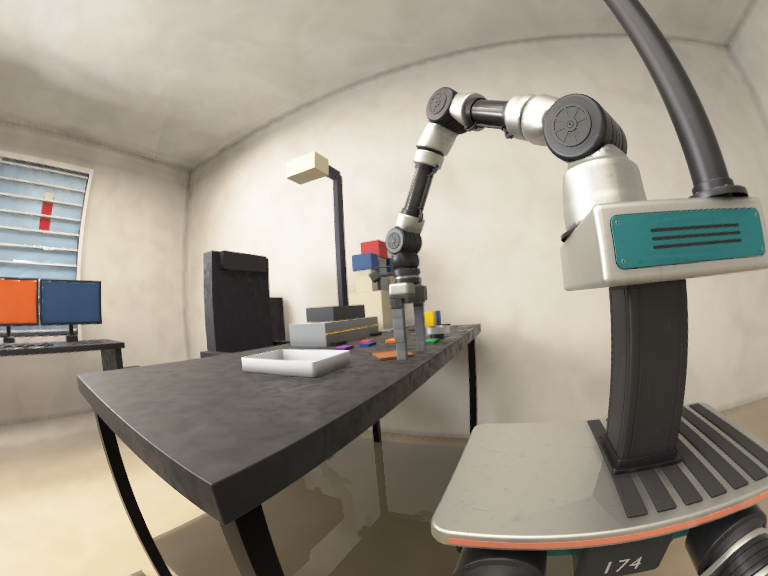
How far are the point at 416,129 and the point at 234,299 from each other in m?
1.639

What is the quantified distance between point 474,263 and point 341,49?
1773 mm

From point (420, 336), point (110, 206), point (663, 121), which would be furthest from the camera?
point (110, 206)

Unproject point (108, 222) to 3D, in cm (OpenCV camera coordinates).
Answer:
(-279.0, -66.3, 218.3)

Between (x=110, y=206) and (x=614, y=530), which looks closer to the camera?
(x=614, y=530)

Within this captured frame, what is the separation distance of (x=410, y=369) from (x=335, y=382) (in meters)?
0.164

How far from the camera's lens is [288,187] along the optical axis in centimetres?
238.8

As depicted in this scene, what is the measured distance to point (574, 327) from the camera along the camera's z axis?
149.5cm

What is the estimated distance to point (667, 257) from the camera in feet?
0.654

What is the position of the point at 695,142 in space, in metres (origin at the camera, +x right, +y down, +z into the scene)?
(0.340, -0.159, 0.183)

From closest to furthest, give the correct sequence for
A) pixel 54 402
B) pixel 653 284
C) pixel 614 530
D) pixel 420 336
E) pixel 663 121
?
1. pixel 614 530
2. pixel 653 284
3. pixel 420 336
4. pixel 663 121
5. pixel 54 402

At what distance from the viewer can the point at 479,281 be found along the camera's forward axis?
5.709ft

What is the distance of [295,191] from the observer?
7.716 feet

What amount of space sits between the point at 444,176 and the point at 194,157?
288.2 centimetres

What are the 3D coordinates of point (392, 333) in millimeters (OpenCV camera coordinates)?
(42, 223, 1497)

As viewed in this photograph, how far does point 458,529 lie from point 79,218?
11.465ft

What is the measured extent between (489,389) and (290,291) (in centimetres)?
161.1

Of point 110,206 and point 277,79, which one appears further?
point 110,206

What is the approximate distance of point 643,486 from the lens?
0.240 metres

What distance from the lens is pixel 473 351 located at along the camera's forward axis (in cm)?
157.9

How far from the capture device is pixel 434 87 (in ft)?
6.131

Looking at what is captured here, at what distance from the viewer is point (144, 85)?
1532mm
